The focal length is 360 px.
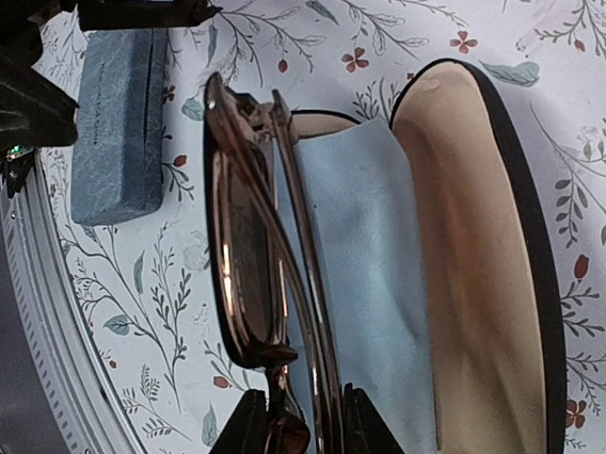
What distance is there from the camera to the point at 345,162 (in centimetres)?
14.0

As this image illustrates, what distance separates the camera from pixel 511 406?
9.4 cm

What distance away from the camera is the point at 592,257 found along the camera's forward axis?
0.373ft

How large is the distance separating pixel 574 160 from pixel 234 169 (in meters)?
0.134

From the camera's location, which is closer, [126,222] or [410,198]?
[410,198]

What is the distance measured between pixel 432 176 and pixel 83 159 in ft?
0.692

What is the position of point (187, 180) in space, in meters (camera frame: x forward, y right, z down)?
(0.208, -0.069, -0.027)

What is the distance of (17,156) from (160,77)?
9.90 inches

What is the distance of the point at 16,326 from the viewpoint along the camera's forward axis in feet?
1.035

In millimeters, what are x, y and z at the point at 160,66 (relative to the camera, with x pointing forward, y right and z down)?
(225, -100, -112)

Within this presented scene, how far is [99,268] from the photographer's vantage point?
24.2 centimetres

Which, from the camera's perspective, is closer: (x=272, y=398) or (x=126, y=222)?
(x=272, y=398)

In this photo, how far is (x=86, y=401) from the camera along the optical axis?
9.57 inches

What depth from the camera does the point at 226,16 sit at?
211mm

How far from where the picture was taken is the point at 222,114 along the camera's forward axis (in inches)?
3.29

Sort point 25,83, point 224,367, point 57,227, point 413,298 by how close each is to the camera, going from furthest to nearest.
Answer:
point 57,227
point 224,367
point 413,298
point 25,83

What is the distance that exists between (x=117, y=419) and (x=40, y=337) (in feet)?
0.456

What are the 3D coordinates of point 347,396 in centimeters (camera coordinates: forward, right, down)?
(8.2, 1.1, 4.2)

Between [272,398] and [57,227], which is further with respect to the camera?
[57,227]

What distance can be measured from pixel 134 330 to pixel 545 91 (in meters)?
0.269

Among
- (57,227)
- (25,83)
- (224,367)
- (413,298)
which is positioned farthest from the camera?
(57,227)

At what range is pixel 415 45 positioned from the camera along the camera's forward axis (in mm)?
154
